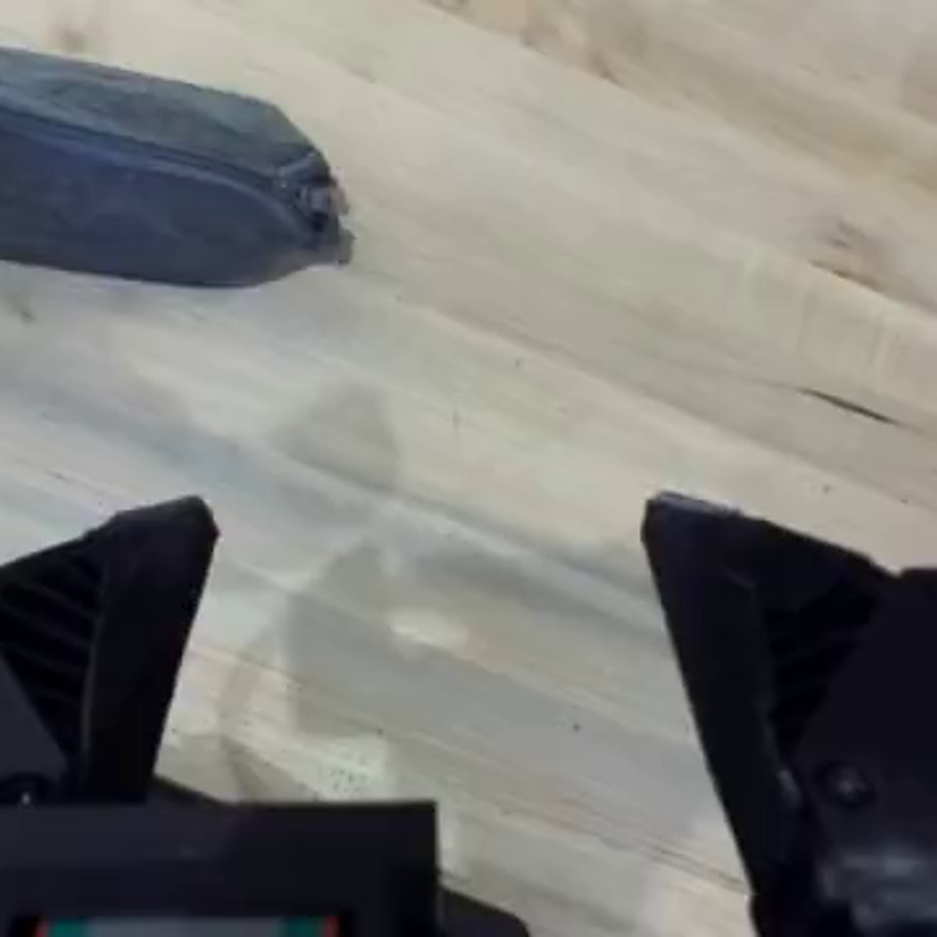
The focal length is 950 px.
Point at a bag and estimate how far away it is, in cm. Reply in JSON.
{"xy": [9, 154], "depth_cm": 36.1}
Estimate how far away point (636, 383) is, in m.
0.45
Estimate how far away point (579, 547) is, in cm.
44.1
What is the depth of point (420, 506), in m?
0.44
